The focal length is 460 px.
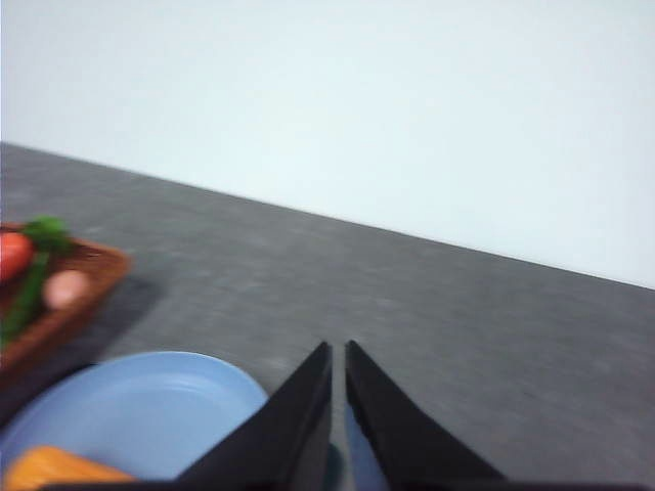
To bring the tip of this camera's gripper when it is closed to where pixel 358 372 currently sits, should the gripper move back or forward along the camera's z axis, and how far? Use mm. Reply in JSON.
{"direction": "back", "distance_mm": 24}

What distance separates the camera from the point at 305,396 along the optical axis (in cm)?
8.9

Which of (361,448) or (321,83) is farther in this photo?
(321,83)

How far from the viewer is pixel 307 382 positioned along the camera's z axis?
0.314 ft

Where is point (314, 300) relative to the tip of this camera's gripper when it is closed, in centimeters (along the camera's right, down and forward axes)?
(-2.7, 4.0, 44.5)

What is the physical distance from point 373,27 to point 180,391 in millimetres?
499

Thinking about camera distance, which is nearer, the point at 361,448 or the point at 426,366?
the point at 361,448

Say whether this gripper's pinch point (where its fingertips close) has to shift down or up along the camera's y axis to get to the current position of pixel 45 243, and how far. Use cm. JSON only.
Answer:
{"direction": "up", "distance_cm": 3.0}

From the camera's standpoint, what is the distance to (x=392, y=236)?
2.399ft

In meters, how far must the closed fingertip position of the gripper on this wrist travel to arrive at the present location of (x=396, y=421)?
0.044

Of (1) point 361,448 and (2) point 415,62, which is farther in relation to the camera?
(2) point 415,62

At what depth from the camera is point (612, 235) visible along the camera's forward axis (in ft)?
2.117

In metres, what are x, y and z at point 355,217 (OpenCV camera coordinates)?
(0.033, -0.044, 0.751)

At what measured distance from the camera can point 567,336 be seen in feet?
1.828

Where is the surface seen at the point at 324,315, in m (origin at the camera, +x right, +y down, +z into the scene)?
(-0.013, 0.085, 0.545)

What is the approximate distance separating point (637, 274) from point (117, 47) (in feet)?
2.812

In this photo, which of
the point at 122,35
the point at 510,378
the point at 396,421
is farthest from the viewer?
the point at 122,35

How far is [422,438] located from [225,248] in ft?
1.977

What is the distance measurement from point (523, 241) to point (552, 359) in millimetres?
219

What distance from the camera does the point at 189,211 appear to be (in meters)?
0.738

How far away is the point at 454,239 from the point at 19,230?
56.8 cm

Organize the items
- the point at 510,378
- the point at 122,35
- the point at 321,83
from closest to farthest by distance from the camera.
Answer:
the point at 510,378, the point at 321,83, the point at 122,35

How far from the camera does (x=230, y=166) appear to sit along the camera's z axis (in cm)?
77.6

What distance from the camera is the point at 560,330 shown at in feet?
1.850

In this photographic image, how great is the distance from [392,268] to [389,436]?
1.898 feet

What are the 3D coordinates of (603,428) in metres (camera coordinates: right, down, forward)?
(0.255, 0.176, 0.441)

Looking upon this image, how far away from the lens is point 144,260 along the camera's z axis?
1.992 feet
